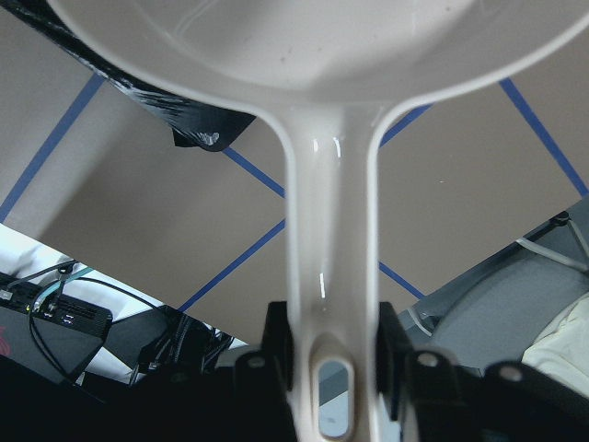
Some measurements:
Can you tell how far the spot at pixel x=295, y=387 is from the camera in mm? No need to be exact. Answer: around 146 millimeters
Depth check: which is nearer the camera, the spot at pixel x=19, y=47 or the spot at pixel x=392, y=65? Answer: the spot at pixel x=392, y=65
Find the distance between the spot at pixel x=109, y=396 and the camera. I need it in mm. No need to be exact. Answer: around 779 millimeters
Which is closest to the camera between the spot at pixel x=275, y=154 and the spot at pixel x=295, y=379? Answer: the spot at pixel x=295, y=379
Can you tell how far the spot at pixel x=146, y=238 is from the camera in mm? No need to be exact. Answer: around 496 millimeters
